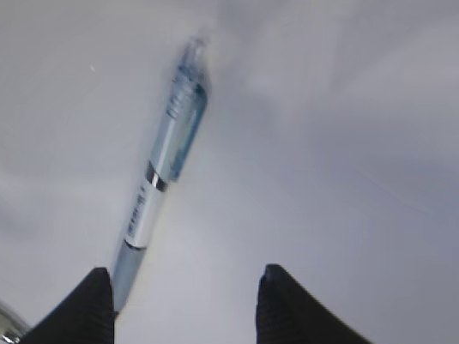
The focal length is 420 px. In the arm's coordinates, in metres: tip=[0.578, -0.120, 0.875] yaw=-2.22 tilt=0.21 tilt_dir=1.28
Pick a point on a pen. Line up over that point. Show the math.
Pen: at (187, 102)
Going straight down, the gripper lands at: (213, 165)
Offset right in the image ≈ -0.011 m
Offset up in the image ≈ 0.029 m
Image right, in the arm's axes = (cos(yaw), sin(yaw)) = (cos(-2.22), sin(-2.22)) = (-0.605, -0.797)
Image up, in the arm's axes = (-sin(yaw), cos(yaw)) = (0.797, -0.605)
Move = offset right × image right + offset up × image up = -0.011 × (-0.605, -0.797) + 0.029 × (0.797, -0.605) = (0.030, -0.009) m
Target = tip + move = (0.578, -0.120) + (0.030, -0.009) = (0.608, -0.129) m
Length of the move = √(0.030² + (-0.009)²) = 0.031 m
Lined up before the move (within 0.02 m)? 0.031 ≥ 0.02, so no
